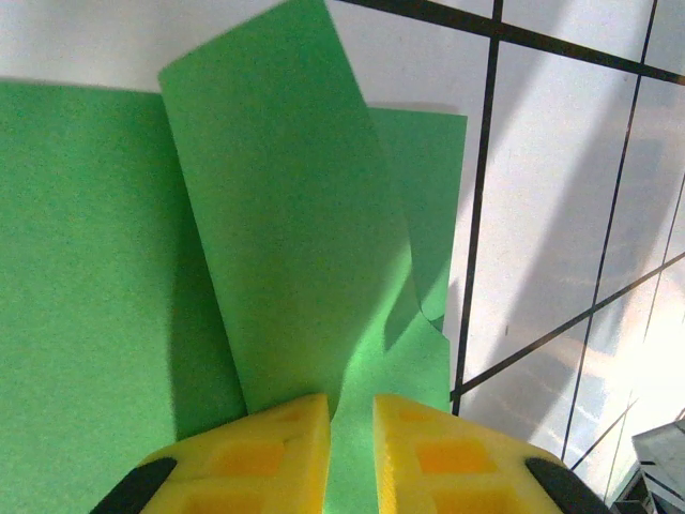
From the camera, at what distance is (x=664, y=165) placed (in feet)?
0.675

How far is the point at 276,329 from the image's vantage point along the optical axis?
7.7 cm

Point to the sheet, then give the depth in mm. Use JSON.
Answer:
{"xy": [289, 214], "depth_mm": 72}

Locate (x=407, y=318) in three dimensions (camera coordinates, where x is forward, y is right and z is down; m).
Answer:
(0.101, 0.016, 0.014)

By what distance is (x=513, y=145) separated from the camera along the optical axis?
0.381ft

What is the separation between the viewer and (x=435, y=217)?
0.329 ft

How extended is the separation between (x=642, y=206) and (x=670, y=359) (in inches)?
8.24

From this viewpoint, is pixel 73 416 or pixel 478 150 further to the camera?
pixel 478 150

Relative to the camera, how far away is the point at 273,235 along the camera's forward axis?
72 mm

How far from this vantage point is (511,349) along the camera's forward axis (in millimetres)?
146

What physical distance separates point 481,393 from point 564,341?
0.061 metres

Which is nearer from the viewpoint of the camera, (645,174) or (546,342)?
(546,342)

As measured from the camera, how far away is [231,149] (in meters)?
0.064

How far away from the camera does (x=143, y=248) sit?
6.1 centimetres

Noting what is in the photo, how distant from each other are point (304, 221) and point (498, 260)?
7.4 centimetres

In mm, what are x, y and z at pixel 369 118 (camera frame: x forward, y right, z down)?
(78, 5, -26)

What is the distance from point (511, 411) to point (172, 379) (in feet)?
0.442

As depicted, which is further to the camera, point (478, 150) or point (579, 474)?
point (579, 474)
